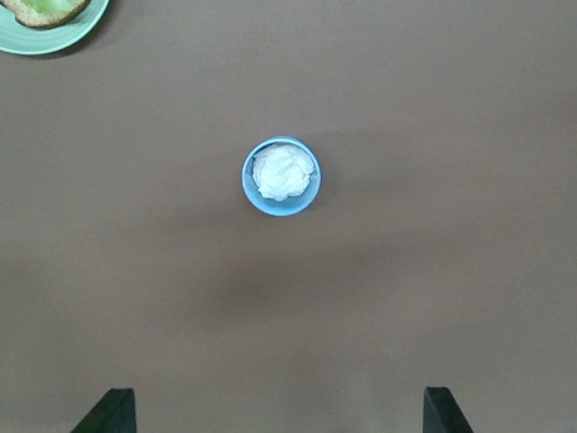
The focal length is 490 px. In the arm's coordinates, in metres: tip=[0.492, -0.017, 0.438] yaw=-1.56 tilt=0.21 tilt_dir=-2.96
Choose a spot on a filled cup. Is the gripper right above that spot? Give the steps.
Filled cup: pixel (280, 174)
Spot straight below the gripper: (288, 167)
Error right in the picture ≈ -0.008 m
Error up in the picture ≈ -0.008 m
Picture right, in the arm's axes = (cos(yaw), sin(yaw)) = (cos(-1.56), sin(-1.56)) = (0.011, -1.000)
Picture up, in the arm's axes = (-sin(yaw), cos(yaw)) = (1.000, 0.011)
Move = error right * picture right + error up * picture up = -0.008 * (0.011, -1.000) + (-0.008) * (1.000, 0.011) = (-0.008, 0.008) m
Target = tip + move = (0.492, -0.017) + (-0.008, 0.008) = (0.484, -0.009) m
Length of the move = sqrt((-0.008)^2 + 0.008^2) = 0.011 m
Lined up (within 0.02 m)? 0.011 < 0.02, so yes
